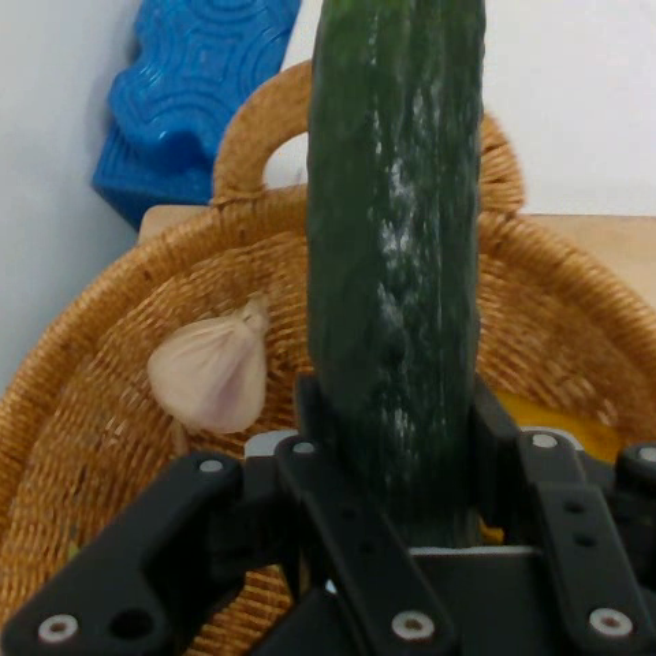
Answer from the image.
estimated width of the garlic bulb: 4.8cm
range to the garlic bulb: 32.0cm
